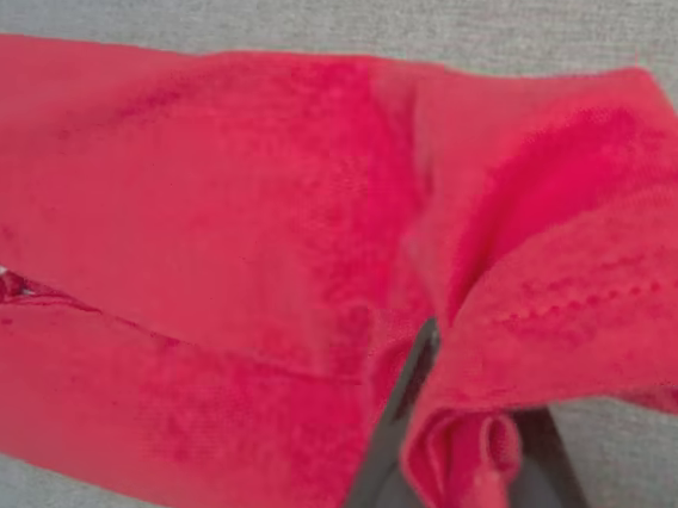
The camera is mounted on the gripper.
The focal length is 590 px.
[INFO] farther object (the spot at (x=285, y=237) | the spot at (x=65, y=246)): spot at (x=65, y=246)
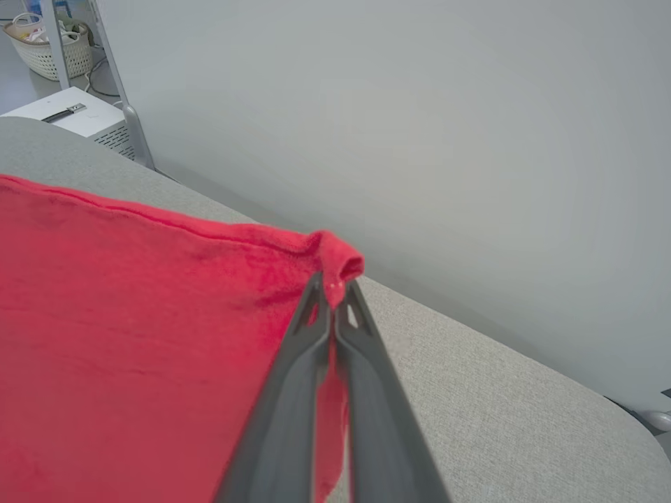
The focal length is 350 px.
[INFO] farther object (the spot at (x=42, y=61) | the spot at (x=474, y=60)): spot at (x=42, y=61)
